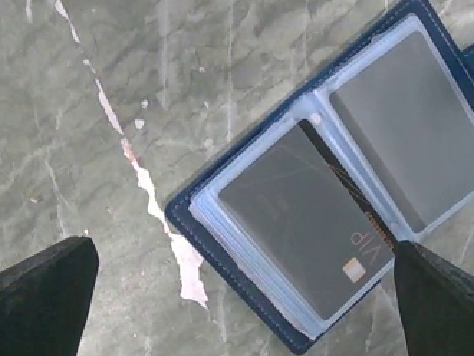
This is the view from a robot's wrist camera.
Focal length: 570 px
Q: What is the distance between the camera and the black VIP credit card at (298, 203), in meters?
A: Roughly 0.260 m.
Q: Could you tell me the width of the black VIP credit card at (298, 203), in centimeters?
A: Maybe 5.2 cm.
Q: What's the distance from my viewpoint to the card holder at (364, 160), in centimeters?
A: Close to 26.6 cm.
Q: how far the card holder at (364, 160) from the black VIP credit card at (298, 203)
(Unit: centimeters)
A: I'd say 3.8 cm.
